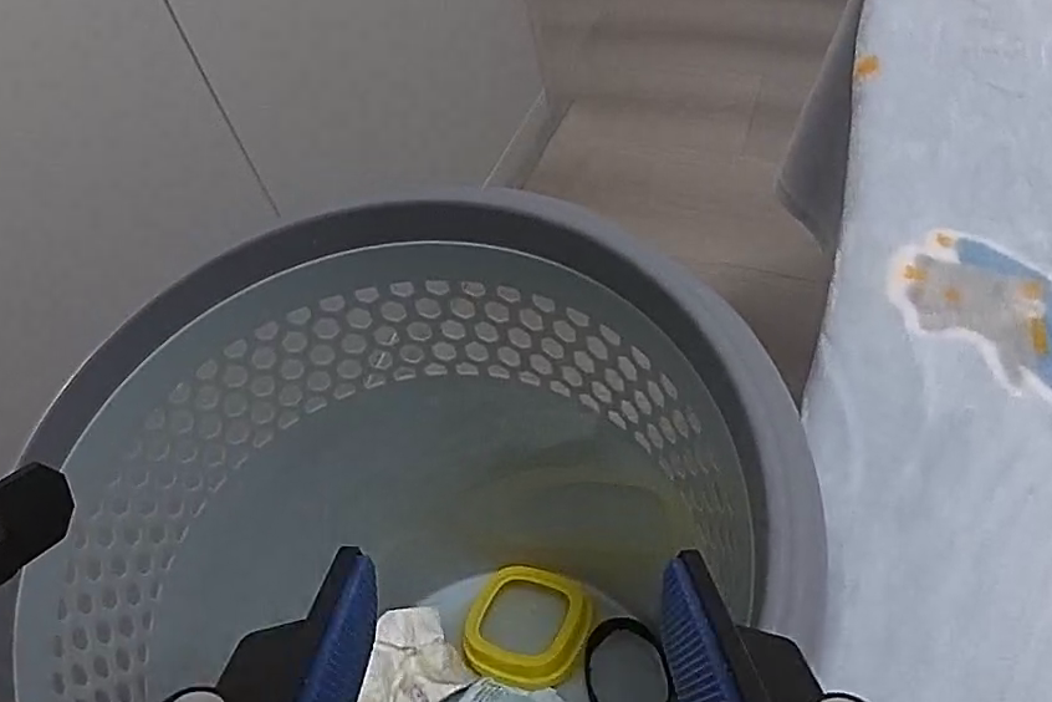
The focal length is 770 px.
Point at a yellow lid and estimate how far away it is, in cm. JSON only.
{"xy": [556, 662], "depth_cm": 38.9}
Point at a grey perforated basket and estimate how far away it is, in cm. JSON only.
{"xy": [459, 387], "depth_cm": 32.3}
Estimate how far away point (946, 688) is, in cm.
14.9
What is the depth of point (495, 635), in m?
0.408
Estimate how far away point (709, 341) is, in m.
0.195
